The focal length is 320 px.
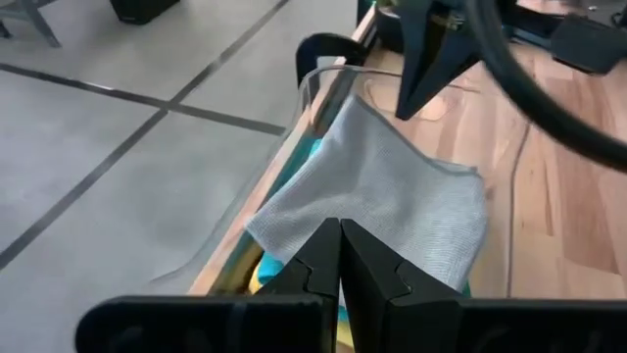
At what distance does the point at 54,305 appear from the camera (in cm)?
113.7

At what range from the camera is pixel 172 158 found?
1.60 m

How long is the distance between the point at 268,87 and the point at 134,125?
803 mm

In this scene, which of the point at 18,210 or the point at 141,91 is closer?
the point at 18,210

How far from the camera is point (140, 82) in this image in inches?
82.16

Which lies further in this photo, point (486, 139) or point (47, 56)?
point (47, 56)

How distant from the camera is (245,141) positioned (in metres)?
1.65

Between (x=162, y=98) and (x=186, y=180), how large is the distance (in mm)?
765

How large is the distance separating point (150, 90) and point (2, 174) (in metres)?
0.87

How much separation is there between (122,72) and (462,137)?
2464mm

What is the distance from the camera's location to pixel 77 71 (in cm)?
221.8

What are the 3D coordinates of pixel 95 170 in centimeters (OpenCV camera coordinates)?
(-110.6, -4.5, 157.8)

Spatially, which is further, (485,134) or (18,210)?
(18,210)

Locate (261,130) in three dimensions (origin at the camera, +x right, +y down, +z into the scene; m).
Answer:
(-0.293, -0.258, 1.700)

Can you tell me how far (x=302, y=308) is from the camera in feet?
0.11

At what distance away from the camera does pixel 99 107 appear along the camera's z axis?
1930 mm

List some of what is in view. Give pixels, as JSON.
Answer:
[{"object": "teal towel", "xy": [315, 147]}]

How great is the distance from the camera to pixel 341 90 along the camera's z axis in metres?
0.41
